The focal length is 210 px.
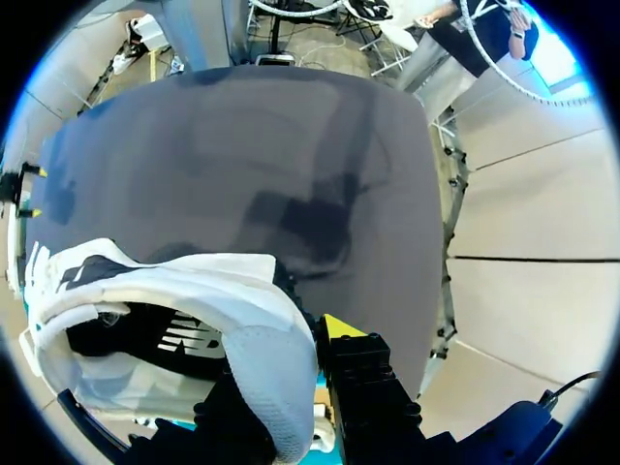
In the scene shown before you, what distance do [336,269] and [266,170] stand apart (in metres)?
0.235

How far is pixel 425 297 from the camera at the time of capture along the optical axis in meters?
0.423

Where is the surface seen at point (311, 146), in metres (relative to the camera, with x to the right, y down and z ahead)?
(0.006, -0.185, 0.392)

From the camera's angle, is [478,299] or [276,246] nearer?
[276,246]

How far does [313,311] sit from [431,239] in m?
0.323

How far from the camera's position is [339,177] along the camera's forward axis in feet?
1.307

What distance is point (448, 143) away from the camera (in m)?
1.400

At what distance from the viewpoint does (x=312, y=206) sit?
1.268 feet

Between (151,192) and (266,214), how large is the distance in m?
0.263

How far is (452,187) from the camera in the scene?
1373 millimetres

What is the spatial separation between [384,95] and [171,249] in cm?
63.3

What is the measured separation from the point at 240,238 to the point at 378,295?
0.980 feet

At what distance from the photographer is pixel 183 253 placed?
0.342m

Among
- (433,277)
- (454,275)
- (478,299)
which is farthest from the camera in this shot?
(454,275)

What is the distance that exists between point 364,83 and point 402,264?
18.82 inches

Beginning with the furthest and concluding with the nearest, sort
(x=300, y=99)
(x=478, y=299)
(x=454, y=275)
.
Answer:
(x=454, y=275) → (x=478, y=299) → (x=300, y=99)

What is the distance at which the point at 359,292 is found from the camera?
39.5 cm

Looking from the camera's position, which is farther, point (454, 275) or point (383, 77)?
point (383, 77)

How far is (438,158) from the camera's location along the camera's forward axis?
1.365 m

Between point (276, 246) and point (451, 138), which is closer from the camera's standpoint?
point (276, 246)

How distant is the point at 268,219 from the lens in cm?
37.2

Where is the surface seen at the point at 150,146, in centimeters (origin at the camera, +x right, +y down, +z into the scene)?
(-36.2, -20.8, 33.2)

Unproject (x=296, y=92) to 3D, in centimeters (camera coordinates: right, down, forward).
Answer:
(-2.7, -33.8, 39.2)
